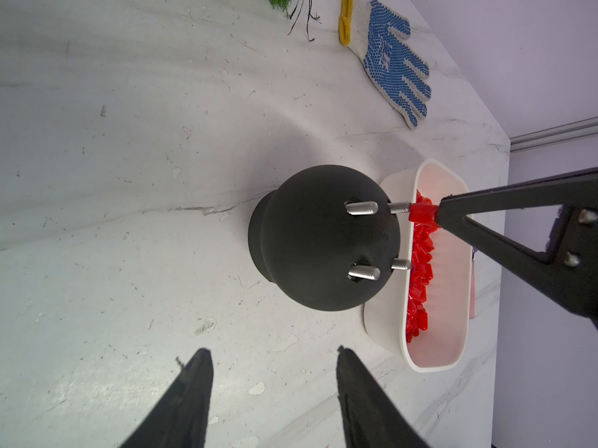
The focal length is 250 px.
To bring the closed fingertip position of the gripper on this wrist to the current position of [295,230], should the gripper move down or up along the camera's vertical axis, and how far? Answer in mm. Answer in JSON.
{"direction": "up", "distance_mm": 45}

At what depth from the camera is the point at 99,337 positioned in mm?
174

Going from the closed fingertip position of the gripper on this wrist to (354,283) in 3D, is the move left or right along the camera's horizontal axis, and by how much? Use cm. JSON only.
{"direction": "right", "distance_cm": 4.6}

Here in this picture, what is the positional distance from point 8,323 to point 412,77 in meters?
0.546

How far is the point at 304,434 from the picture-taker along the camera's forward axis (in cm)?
28.3

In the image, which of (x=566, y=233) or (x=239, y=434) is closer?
(x=566, y=233)

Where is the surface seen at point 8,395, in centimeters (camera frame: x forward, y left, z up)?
(14.5, 18.4, -10.1)

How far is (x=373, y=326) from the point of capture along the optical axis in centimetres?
32.6

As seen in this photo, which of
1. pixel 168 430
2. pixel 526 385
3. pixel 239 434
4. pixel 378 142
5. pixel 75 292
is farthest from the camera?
pixel 526 385

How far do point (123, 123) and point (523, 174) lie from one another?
3.007 ft

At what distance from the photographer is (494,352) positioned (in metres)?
0.615

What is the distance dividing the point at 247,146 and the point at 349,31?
211mm

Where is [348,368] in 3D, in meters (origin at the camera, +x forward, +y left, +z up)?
(0.084, -0.016, -0.044)

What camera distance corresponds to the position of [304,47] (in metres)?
0.299

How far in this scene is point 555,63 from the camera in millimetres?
535

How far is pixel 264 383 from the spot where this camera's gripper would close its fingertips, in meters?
0.191

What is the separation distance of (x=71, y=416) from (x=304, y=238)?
199 mm

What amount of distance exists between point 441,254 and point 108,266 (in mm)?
441

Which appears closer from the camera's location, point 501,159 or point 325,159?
point 325,159

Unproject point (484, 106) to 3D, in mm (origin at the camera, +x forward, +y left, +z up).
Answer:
(622, -428, 259)

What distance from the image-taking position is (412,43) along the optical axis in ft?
1.457

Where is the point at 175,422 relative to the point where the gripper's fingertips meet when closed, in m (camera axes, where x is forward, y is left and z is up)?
(-0.035, 0.023, 0.003)

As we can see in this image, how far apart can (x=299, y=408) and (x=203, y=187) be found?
0.245 m

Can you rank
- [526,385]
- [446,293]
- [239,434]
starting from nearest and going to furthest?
[239,434], [446,293], [526,385]

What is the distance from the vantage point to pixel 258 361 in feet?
0.826

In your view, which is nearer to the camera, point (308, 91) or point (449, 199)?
point (449, 199)

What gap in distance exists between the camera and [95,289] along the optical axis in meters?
0.173
